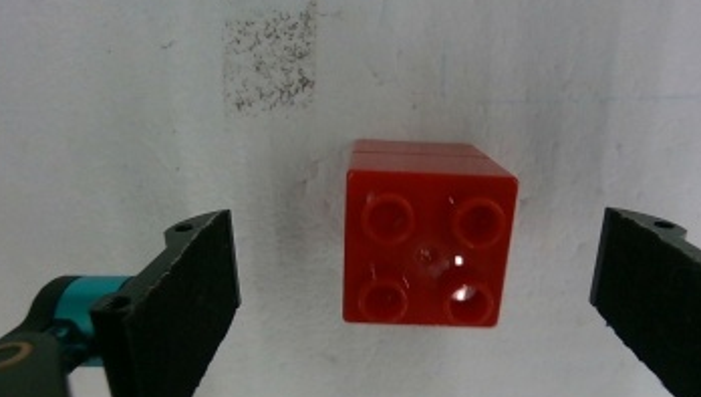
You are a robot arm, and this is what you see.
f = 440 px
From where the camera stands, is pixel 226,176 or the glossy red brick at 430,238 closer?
glossy red brick at 430,238
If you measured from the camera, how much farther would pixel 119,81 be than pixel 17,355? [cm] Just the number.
5.9
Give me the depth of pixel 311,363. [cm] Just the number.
14.0
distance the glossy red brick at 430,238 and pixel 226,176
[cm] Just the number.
6.7
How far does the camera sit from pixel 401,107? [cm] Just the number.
11.7
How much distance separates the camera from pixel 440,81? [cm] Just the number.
11.5
